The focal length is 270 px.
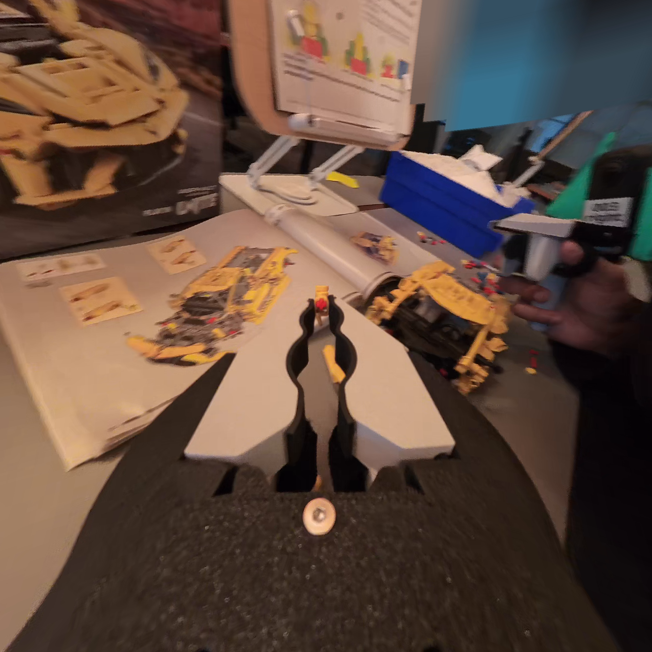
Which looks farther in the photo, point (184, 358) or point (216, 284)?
point (216, 284)

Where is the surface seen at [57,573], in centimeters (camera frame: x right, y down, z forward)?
(-11.7, 10.7, 11.9)

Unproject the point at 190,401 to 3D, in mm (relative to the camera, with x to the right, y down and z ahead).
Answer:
(-38, 21, 77)

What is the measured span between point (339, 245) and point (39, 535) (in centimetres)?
33.2

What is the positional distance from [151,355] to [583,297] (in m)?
0.417

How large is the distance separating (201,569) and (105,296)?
251 mm

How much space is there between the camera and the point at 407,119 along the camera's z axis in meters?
0.469

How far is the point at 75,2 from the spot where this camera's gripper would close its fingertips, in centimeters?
26.4

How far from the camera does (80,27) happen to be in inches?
7.49

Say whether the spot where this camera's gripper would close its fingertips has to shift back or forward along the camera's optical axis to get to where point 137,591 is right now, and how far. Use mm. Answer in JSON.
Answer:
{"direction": "back", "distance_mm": 111}

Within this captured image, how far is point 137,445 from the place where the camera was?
0.215 feet

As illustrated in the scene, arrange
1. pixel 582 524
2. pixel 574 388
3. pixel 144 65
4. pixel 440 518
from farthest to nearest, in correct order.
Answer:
pixel 574 388 > pixel 144 65 > pixel 582 524 > pixel 440 518

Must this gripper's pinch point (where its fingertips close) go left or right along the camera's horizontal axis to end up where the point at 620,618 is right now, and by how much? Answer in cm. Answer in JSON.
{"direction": "right", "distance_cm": 16.3}

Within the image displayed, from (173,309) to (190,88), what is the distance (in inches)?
8.50

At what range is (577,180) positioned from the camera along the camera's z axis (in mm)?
1117

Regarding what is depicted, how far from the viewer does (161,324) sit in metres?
0.221

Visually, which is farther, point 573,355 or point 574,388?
point 573,355

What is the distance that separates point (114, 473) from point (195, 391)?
0.082 ft

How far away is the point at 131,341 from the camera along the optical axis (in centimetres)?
20.4

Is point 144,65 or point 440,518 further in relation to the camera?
point 144,65

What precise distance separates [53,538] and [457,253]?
2.038 ft

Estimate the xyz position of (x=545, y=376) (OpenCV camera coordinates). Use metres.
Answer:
(0.264, 0.061, 0.329)

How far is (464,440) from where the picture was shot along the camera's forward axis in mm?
67

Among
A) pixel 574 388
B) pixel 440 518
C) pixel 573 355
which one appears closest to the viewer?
pixel 440 518

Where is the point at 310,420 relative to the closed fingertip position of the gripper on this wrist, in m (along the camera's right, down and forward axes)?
(-0.012, 0.085, 0.050)

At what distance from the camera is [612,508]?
0.201 metres

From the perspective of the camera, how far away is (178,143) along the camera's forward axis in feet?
0.917
